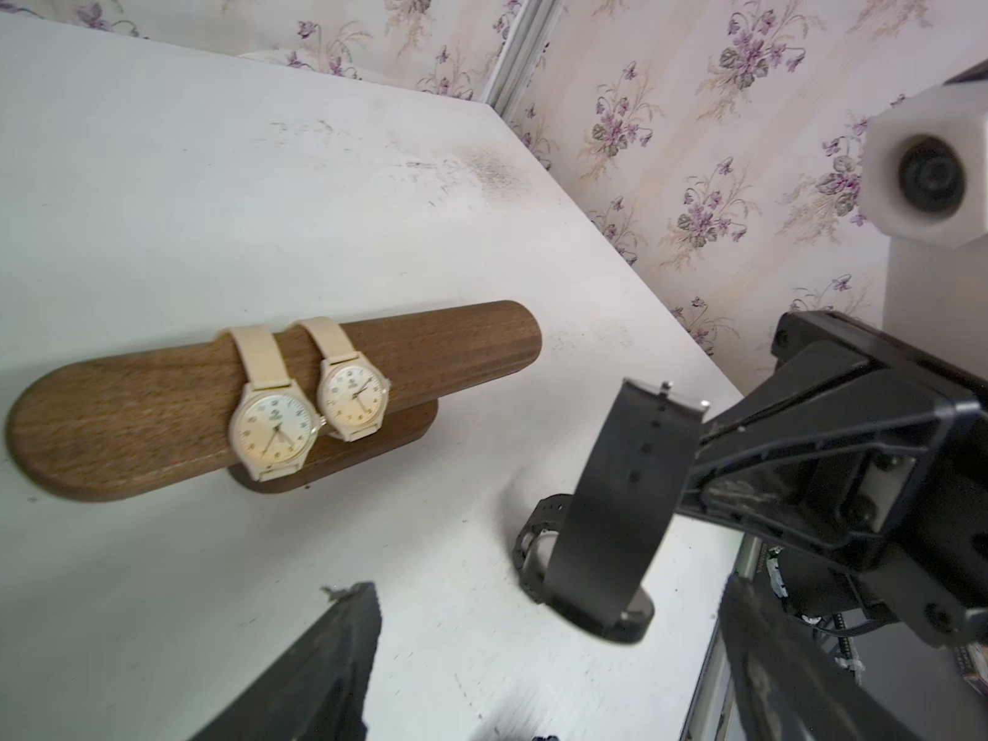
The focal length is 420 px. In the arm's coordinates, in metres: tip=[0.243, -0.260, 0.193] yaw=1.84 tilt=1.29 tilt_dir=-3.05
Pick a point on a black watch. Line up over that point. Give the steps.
Black watch: at (615, 501)
Going straight down, the gripper lands at: (367, 706)
Error right in the picture: about 0.007 m
Error up in the picture: about 0.018 m
Picture right, in the arm's axes = (cos(yaw), sin(yaw)) = (cos(1.84), sin(1.84)) = (-0.266, 0.964)
Picture up, in the arm's axes = (-sin(yaw), cos(yaw)) = (-0.964, -0.266)
Move = error right * picture right + error up * picture up = 0.007 * (-0.266, 0.964) + 0.018 * (-0.964, -0.266) = (-0.019, 0.002) m
Target = tip + move = (0.243, -0.260) + (-0.019, 0.002) = (0.224, -0.258) m
Length of the move = sqrt((-0.019)^2 + 0.002^2) = 0.019 m
Lined up before moving (within 0.02 m)? 0.019 < 0.02, so yes
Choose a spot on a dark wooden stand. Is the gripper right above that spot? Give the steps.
Dark wooden stand: at (129, 417)
Going straight down, the gripper lands at: (367, 706)
Error right in the picture: about -0.126 m
Error up in the picture: about 0.064 m
Picture right, in the arm's axes = (cos(yaw), sin(yaw)) = (cos(1.84), sin(1.84)) = (-0.266, 0.964)
Picture up, in the arm's axes = (-sin(yaw), cos(yaw)) = (-0.964, -0.266)
Move = error right * picture right + error up * picture up = -0.126 * (-0.266, 0.964) + 0.064 * (-0.964, -0.266) = (-0.028, -0.138) m
Target = tip + move = (0.243, -0.260) + (-0.028, -0.138) = (0.215, -0.398) m
Length of the move = sqrt((-0.028)^2 + (-0.138)^2) = 0.141 m
Lined up (within 0.02 m)? 0.141 >= 0.02, so no
